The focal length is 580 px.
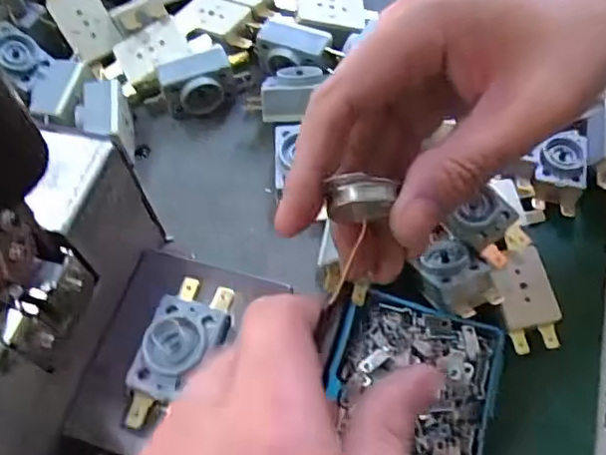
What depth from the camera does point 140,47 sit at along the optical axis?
310 millimetres

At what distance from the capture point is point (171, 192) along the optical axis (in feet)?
0.96

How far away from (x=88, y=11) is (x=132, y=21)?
0.094ft

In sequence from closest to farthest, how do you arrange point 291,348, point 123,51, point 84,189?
point 291,348
point 84,189
point 123,51

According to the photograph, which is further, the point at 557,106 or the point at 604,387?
the point at 604,387

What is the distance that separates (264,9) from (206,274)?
0.16m

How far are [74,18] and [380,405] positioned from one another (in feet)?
0.89

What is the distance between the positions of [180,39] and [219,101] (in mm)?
39

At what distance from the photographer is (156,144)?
31.2 centimetres

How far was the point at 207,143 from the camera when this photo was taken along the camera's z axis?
1.021 ft

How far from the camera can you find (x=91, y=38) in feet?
1.04

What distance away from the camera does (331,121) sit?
176 millimetres

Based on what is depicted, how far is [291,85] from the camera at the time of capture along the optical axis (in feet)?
0.94

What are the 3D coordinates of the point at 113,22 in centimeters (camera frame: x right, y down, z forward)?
(-10.4, -11.3, 31.9)

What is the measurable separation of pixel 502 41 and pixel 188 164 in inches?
6.94

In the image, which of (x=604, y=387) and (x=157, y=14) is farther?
(x=157, y=14)

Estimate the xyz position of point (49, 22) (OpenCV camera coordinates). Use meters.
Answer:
(-0.140, -0.113, 0.320)

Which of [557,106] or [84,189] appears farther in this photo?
[84,189]

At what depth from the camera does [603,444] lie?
10.17 inches

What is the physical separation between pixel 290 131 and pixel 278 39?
0.182 ft

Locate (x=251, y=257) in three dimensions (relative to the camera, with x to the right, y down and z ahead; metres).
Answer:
(-0.024, 0.014, 0.276)

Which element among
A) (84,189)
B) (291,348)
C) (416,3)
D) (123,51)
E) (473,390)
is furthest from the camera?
(123,51)

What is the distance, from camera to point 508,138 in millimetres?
176
